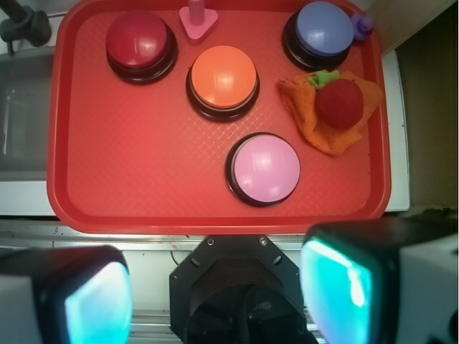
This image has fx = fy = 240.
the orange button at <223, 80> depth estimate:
26 cm
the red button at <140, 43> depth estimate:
26 cm
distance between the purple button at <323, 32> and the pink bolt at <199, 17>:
15 cm
